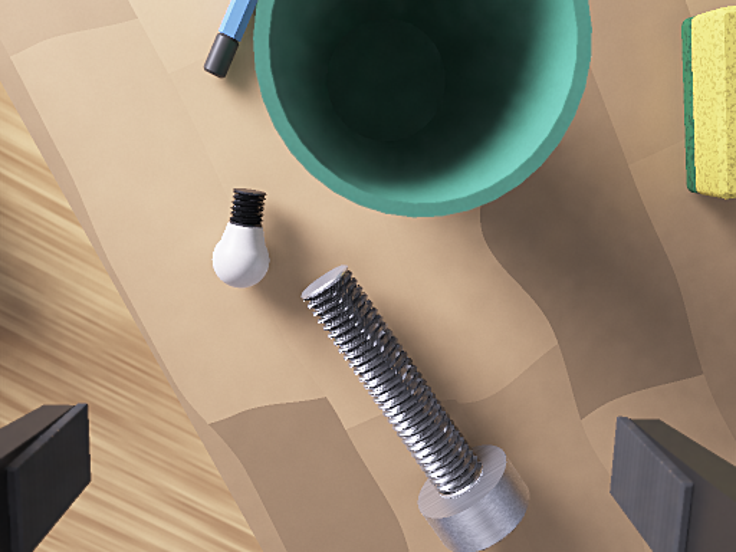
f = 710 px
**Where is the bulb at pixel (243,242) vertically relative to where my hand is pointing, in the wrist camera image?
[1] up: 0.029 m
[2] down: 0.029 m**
[1] up: 0.029 m

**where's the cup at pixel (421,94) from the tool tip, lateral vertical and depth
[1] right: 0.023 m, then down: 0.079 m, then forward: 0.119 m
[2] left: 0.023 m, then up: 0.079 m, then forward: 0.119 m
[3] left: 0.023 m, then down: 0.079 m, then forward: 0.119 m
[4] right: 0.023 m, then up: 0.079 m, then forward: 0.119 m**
[4] right: 0.023 m, then up: 0.079 m, then forward: 0.119 m

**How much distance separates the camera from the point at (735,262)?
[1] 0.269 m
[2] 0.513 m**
[1] 0.269 m

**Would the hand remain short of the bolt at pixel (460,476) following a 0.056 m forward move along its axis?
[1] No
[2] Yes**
[2] Yes

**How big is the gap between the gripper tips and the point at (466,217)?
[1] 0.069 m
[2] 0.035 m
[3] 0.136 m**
[3] 0.136 m

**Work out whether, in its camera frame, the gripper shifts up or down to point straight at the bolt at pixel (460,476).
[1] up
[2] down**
[2] down

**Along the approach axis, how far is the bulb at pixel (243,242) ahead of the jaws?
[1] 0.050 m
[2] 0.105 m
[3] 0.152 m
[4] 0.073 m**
[2] 0.105 m

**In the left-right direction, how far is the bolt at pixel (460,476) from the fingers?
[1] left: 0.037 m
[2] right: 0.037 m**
[2] right: 0.037 m

